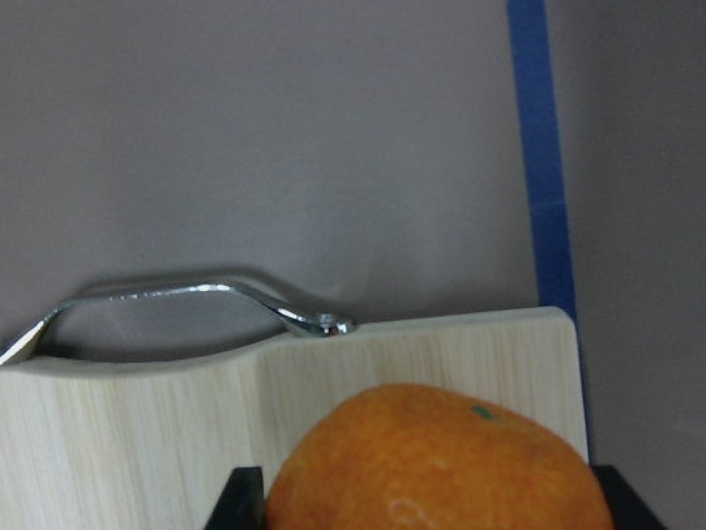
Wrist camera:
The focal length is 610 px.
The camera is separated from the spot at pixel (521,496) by 5 inches.
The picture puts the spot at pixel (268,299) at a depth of 7 inches.
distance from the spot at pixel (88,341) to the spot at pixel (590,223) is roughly 6 inches
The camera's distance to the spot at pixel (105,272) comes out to 7 inches.
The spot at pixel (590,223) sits 6 inches from the camera.
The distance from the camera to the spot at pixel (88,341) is 7 inches.
